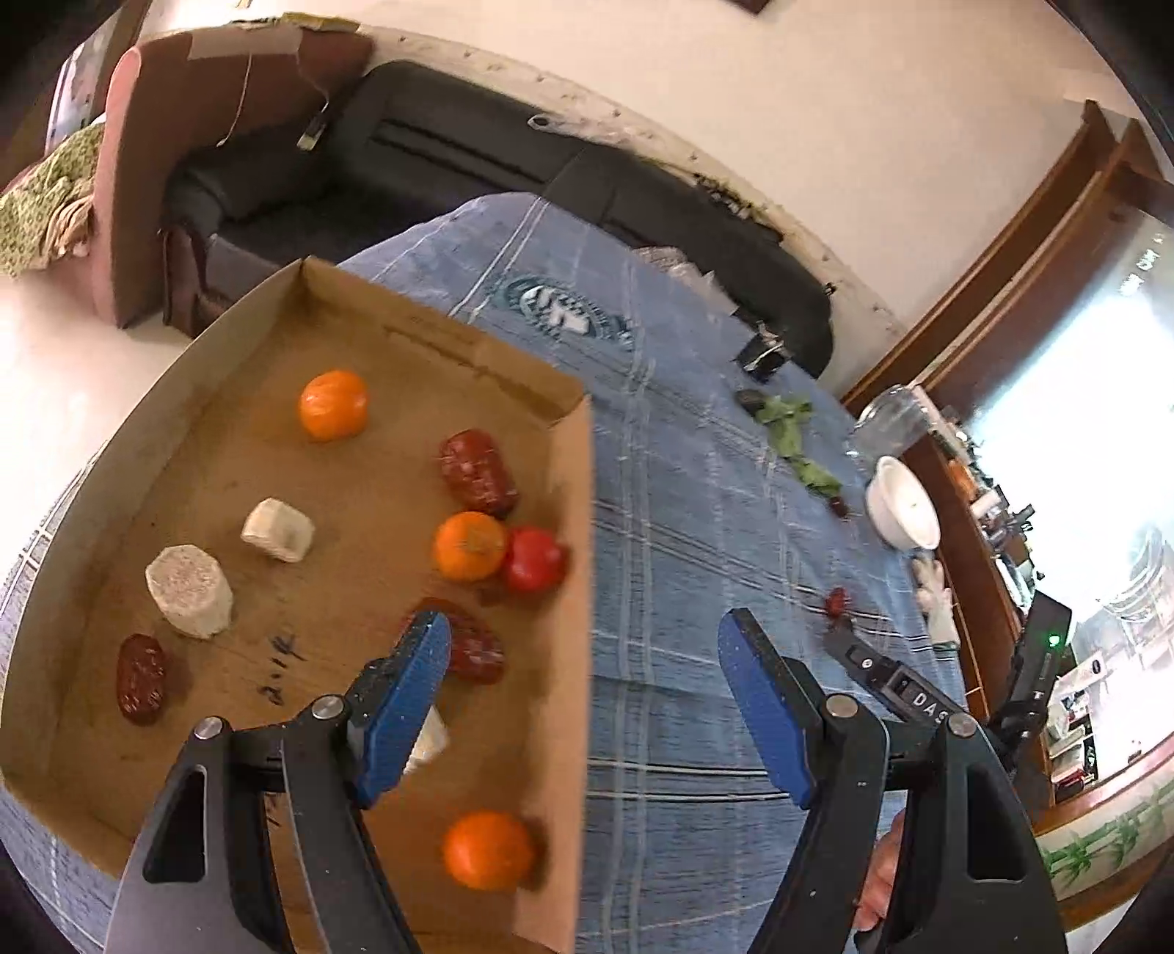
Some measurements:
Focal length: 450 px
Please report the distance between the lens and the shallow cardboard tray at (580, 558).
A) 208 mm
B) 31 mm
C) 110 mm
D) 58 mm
A)
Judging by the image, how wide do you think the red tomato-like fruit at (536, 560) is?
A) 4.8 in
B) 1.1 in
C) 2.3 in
B)
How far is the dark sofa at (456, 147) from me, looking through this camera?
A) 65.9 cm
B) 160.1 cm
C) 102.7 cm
C)
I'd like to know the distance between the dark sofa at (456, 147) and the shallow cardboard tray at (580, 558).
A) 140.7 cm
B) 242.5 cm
A)
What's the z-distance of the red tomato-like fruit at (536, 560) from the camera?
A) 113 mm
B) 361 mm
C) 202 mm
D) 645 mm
C)
